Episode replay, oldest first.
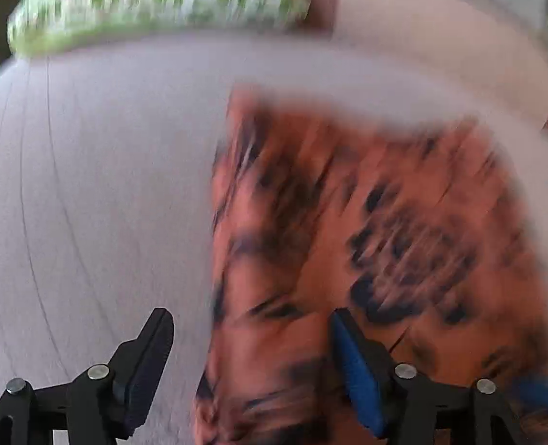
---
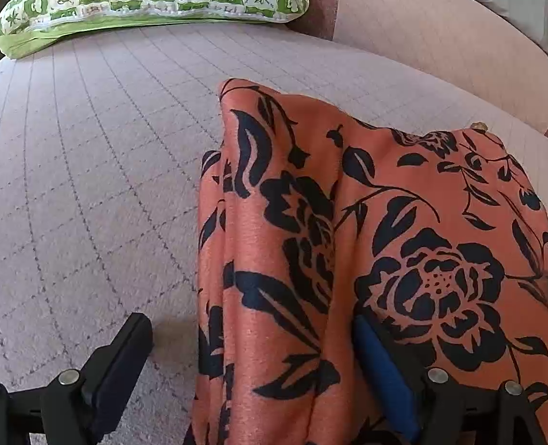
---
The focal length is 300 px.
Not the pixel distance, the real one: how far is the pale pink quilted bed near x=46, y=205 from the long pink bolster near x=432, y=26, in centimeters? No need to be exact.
Roughly 67 cm.
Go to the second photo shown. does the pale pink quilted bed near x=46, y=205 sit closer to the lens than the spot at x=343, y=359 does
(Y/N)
N.
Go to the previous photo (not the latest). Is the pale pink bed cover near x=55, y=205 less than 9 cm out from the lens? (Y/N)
N.
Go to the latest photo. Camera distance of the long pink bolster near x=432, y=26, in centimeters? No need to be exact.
Roughly 44 cm.
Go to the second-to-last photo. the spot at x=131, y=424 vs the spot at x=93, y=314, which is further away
The spot at x=93, y=314.
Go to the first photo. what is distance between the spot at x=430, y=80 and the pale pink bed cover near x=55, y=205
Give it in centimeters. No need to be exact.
Roughly 62 cm.
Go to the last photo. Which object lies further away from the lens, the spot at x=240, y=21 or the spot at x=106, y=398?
The spot at x=240, y=21.
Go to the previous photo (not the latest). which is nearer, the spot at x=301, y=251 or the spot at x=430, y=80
The spot at x=301, y=251.
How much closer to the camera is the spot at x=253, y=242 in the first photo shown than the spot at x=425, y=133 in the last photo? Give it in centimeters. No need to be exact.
14 cm.
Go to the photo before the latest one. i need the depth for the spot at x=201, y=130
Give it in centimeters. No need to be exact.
Roughly 26 cm.
